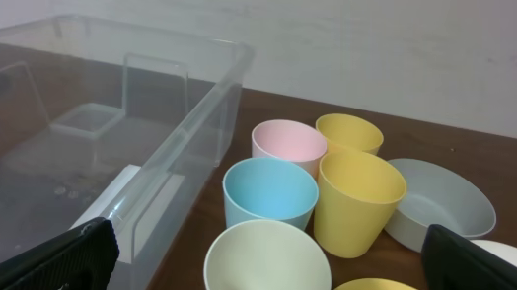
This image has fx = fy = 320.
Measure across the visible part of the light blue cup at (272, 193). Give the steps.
Actual span ~ 7.7 cm
Opposite edges: (223, 191), (318, 195)
Apparent span = sqrt((318 - 223)**2 + (195 - 191)**2) = 95 px
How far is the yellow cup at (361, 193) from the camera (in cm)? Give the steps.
Actual span ~ 9.8 cm
Opposite edges: (355, 256), (365, 153)
Apparent span = sqrt((365 - 355)**2 + (256 - 153)**2) = 103 px
Depth = focal length * actual span / apparent span = 320 * 9.8 / 103 = 30.4 cm
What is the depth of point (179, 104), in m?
0.45
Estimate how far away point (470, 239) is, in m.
0.29
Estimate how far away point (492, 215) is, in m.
0.31
